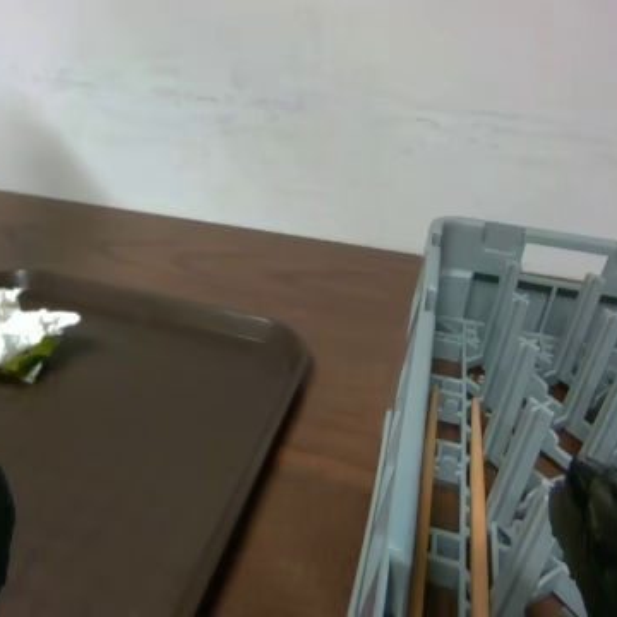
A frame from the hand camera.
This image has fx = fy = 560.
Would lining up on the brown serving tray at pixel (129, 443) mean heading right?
No
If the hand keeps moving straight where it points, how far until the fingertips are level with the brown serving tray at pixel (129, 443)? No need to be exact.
8 inches
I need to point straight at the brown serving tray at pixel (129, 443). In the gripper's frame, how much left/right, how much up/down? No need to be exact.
Left 4 inches / down 6 inches
